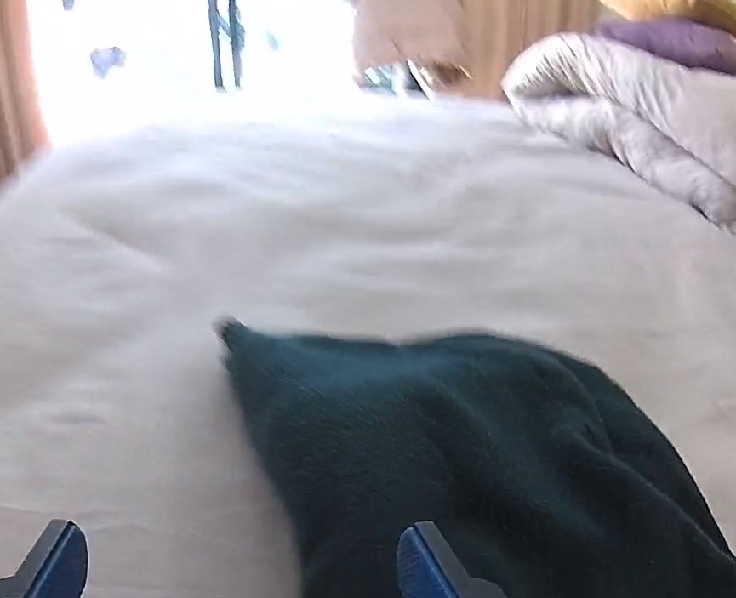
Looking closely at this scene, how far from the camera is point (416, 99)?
1.438 m

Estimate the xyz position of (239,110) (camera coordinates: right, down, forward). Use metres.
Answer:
(-0.279, -0.454, 1.165)

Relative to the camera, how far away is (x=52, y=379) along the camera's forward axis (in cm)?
32.6

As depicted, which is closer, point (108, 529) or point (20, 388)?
point (108, 529)

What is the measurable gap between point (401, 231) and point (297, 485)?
15.93 inches

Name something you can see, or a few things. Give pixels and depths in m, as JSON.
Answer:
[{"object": "white bed sheet", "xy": [54, 371], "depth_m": 0.334}, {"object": "folded dark green garment", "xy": [477, 523], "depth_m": 0.239}]

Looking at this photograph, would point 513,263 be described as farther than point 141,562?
Yes

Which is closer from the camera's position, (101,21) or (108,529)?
(108,529)

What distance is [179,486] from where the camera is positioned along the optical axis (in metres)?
0.270

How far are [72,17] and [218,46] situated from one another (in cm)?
147.8

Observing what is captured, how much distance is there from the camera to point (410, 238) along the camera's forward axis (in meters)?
0.601

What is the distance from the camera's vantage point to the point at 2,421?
0.928 feet

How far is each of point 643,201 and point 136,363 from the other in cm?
91.5

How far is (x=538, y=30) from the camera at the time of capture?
2.196 metres

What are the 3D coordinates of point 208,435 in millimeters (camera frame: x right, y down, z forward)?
(-98, 84, 307)

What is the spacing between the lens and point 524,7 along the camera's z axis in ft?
7.072

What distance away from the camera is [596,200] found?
2.717ft

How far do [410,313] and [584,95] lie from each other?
118.8cm
